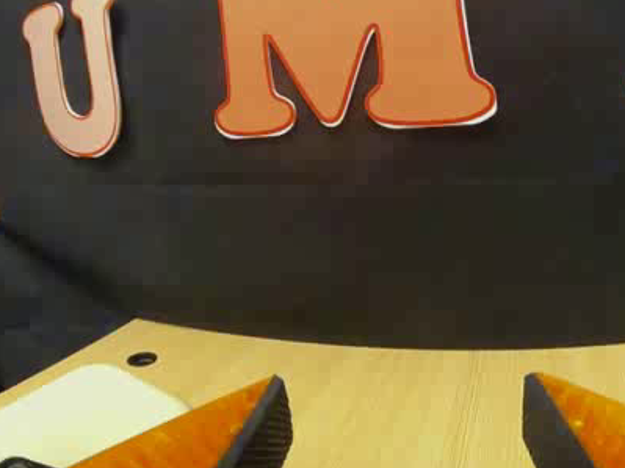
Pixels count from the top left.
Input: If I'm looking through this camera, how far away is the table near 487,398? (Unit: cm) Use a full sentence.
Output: The range from the camera to the table near 487,398 is 58.2 centimeters.
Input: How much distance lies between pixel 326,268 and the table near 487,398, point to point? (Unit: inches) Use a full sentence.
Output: Pixel 326,268 and the table near 487,398 sit about 10.9 inches from each other.
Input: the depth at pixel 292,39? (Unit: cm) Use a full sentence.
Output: The depth of pixel 292,39 is 53.8 centimeters.
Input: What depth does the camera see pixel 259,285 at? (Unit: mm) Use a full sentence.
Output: Seen from the camera, pixel 259,285 lies at a depth of 711 millimeters.
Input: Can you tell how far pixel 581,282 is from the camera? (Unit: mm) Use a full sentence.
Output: In camera coordinates, pixel 581,282 has a depth of 553 millimeters.
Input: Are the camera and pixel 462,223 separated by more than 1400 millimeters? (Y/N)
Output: N
